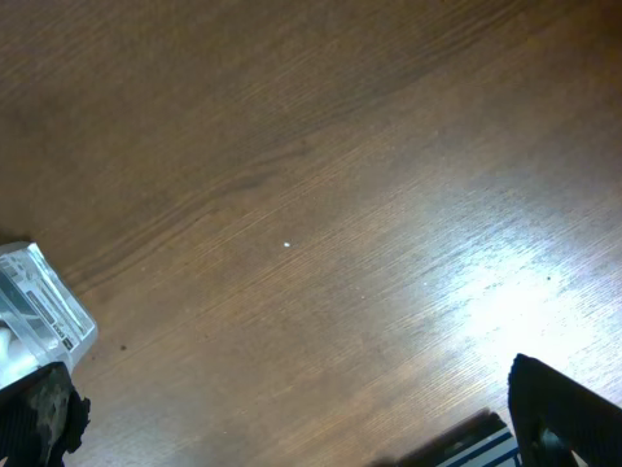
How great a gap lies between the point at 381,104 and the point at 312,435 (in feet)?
1.05

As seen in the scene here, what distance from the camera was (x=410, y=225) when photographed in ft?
1.28

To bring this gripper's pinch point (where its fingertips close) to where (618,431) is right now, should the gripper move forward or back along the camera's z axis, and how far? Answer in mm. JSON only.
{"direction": "back", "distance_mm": 26}

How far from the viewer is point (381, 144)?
1.222ft

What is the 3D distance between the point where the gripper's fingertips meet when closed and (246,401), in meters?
0.34

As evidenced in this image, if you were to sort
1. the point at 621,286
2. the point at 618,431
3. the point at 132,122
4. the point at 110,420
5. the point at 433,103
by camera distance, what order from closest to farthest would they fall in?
the point at 618,431, the point at 132,122, the point at 433,103, the point at 110,420, the point at 621,286

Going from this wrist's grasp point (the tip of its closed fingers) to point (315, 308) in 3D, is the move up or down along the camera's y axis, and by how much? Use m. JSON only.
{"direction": "down", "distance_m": 0.035}

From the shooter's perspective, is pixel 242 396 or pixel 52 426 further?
pixel 242 396

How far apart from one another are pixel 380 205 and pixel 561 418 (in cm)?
30.9

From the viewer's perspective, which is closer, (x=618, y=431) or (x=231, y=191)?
(x=618, y=431)

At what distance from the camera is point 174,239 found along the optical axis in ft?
1.21

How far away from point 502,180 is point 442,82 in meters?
0.10

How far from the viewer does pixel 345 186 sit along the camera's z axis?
376mm

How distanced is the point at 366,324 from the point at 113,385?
0.816ft

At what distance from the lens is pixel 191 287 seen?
378 millimetres

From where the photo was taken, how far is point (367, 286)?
0.40 meters

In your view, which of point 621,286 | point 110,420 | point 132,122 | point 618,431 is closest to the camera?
point 618,431

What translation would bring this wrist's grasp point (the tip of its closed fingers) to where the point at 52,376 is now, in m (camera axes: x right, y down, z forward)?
(-0.044, -0.005, -0.013)

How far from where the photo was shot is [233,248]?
0.38 metres

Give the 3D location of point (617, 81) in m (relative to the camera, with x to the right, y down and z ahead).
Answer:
(0.264, -0.132, 0.384)

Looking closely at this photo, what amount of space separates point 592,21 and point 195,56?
33.6cm

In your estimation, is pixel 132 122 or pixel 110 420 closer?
pixel 132 122

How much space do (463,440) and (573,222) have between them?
0.24 metres

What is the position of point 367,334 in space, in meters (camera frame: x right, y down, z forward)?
(0.052, 0.095, 0.404)

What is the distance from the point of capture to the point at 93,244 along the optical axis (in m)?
0.36

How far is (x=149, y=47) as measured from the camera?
33.7cm

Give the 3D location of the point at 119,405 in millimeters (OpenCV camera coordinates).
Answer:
(-186, 167, 392)
